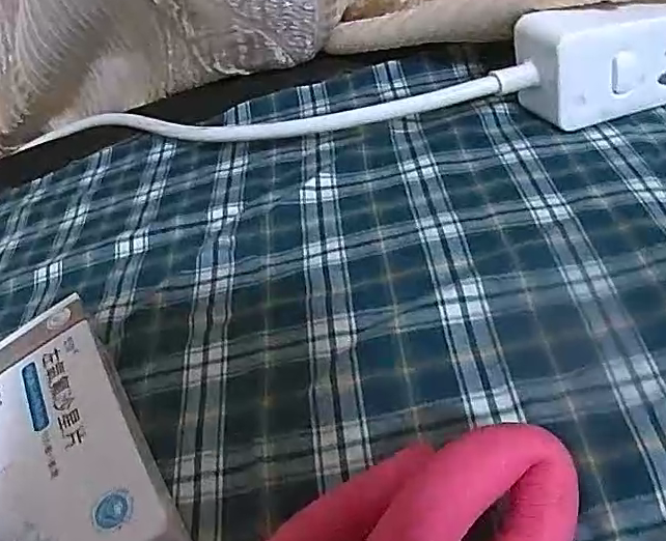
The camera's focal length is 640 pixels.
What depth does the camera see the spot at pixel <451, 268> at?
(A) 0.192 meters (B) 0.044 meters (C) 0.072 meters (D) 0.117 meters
A
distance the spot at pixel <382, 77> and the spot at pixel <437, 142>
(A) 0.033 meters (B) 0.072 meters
B
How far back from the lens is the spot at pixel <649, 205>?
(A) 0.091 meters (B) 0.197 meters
B
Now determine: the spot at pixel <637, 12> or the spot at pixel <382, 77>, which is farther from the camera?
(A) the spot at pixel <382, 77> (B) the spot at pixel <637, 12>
A
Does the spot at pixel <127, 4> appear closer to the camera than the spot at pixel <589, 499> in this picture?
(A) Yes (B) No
B
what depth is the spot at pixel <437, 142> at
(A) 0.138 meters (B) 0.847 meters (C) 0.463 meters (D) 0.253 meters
D
